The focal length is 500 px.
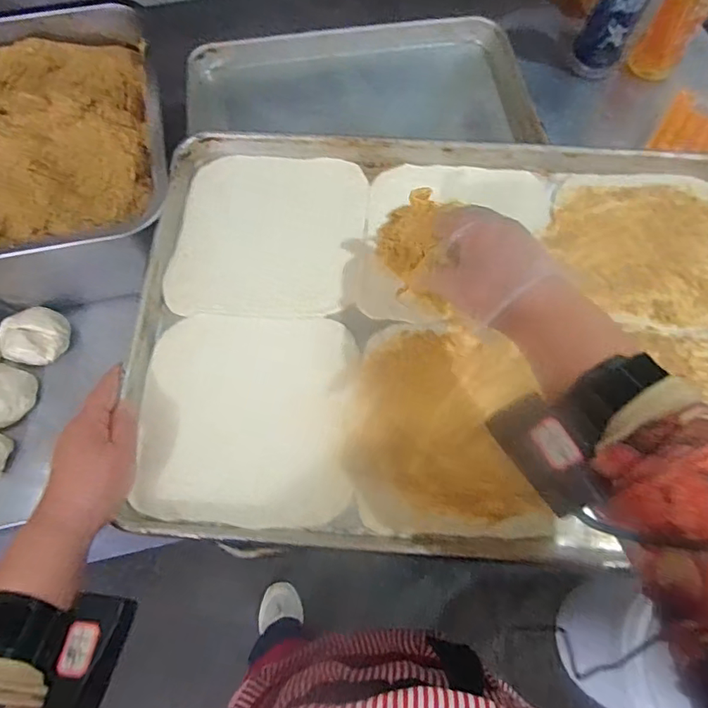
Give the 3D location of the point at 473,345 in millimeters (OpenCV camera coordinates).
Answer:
(109, -7, 468)

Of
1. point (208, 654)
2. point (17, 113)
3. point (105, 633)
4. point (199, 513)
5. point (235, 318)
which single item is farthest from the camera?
point (208, 654)

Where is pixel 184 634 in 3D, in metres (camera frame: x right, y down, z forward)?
(-0.397, 0.653, 1.155)

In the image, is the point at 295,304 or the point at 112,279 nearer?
the point at 295,304

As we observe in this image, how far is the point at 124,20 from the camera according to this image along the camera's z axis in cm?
59.8

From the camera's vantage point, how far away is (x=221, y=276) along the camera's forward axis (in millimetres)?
487

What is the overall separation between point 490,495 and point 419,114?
0.461 meters

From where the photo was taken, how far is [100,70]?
611 millimetres

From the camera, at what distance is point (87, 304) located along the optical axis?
0.583 m

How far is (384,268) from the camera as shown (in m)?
0.494

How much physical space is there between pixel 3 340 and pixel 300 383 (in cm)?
36.7

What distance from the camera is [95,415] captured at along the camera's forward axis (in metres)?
0.392

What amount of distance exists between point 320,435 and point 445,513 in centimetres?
12.2

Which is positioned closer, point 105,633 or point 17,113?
point 105,633

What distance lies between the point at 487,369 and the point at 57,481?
1.181 feet

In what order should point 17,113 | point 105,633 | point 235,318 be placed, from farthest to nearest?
point 17,113 > point 235,318 > point 105,633

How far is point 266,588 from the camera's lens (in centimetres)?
119.0

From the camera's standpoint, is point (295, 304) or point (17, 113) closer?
point (295, 304)

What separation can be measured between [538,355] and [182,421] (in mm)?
293

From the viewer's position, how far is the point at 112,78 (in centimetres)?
61.3

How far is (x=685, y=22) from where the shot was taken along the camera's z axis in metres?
0.701

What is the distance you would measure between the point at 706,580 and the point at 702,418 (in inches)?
3.13

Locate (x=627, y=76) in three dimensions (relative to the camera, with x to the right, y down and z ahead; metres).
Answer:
(0.428, -0.436, 0.807)
